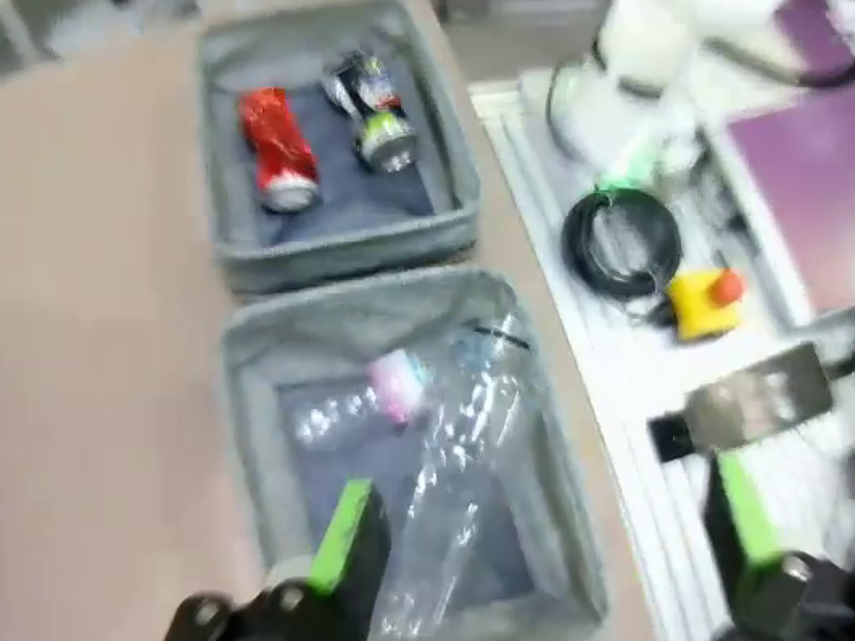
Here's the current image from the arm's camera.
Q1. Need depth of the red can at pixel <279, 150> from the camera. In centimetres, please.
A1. 48.9 cm

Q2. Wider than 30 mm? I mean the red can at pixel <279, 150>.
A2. yep

